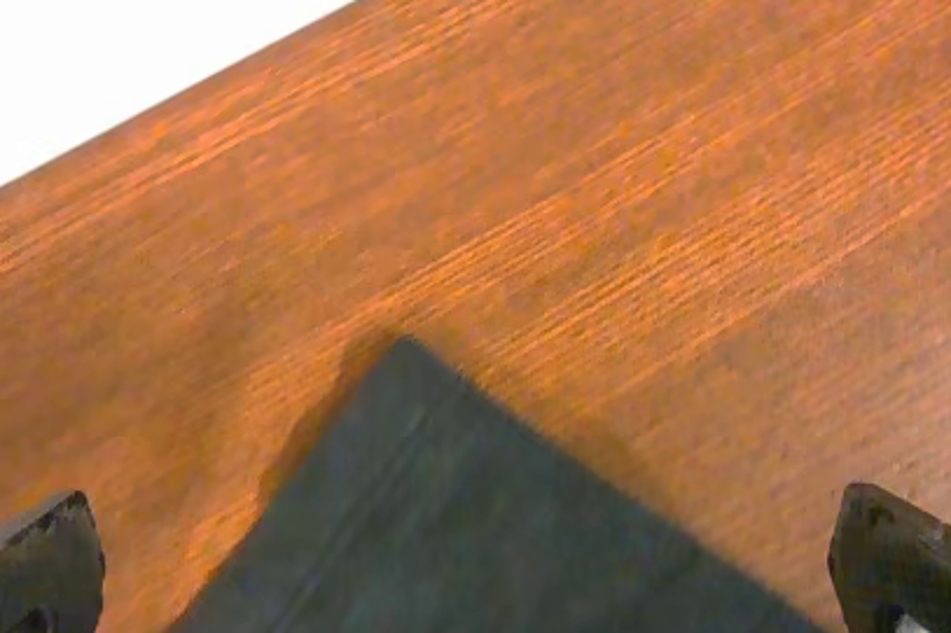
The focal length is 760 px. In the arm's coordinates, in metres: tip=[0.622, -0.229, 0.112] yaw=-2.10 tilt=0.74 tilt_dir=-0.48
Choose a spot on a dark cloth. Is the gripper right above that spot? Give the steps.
Dark cloth: pixel (447, 559)
Spot straight below the gripper: (483, 503)
Gap right in the image: about -0.010 m
Gap up in the image: about -0.015 m
Image right, in the arm's axes = (cos(yaw), sin(yaw)) = (cos(-2.10), sin(-2.10)) = (-0.505, -0.863)
Image up, in the arm's axes = (-sin(yaw), cos(yaw)) = (0.863, -0.505)
Move = gap right * image right + gap up * image up = -0.010 * (-0.505, -0.863) + (-0.015) * (0.863, -0.505) = (-0.008, 0.016) m
Target = tip + move = (0.622, -0.229) + (-0.008, 0.016) = (0.614, -0.213) m
Distance to move = sqrt((-0.008)^2 + 0.016^2) = 0.018 m
Lined up (within 0.02 m)? 0.018 < 0.02, so yes
